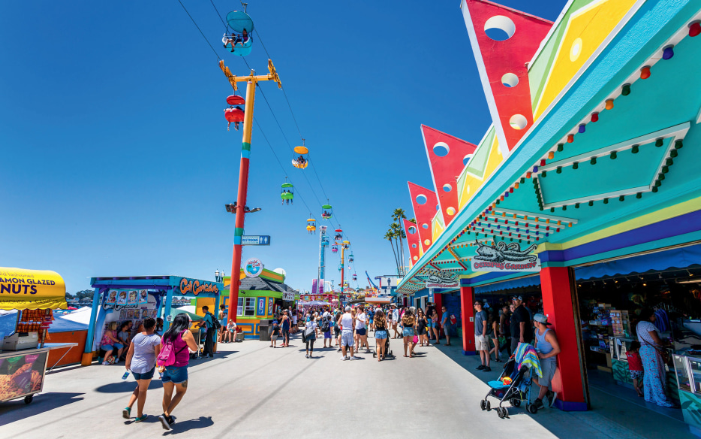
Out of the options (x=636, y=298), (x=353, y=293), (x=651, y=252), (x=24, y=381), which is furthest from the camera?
(x=353, y=293)

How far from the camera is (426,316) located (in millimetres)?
15898

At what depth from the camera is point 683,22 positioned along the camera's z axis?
5.46 feet

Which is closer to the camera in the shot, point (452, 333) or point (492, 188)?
point (492, 188)

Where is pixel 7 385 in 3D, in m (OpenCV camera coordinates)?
(-5.91, 2.85, 5.72)

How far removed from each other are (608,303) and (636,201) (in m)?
8.75

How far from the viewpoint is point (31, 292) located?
6.79 m

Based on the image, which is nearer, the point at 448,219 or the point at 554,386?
the point at 554,386

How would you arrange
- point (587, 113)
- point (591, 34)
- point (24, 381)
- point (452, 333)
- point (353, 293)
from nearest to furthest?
point (587, 113) → point (591, 34) → point (24, 381) → point (452, 333) → point (353, 293)

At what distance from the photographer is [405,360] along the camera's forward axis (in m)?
11.0

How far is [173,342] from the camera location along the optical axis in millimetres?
4996

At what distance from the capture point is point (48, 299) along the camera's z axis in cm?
711

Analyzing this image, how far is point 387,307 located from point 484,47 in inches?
1033

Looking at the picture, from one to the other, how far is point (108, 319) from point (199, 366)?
3.54 m

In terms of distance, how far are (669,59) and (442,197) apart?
9499mm

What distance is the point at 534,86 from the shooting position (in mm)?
5590

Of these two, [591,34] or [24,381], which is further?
[24,381]

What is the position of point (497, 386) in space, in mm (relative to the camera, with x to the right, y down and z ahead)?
(2486, 2815, 5598)

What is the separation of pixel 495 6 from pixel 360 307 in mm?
10707

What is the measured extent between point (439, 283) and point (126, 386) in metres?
9.46

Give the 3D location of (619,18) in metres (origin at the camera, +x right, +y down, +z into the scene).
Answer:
(2.87, -2.14, 3.54)

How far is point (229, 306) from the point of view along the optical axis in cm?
1706

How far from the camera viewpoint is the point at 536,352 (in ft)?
19.2
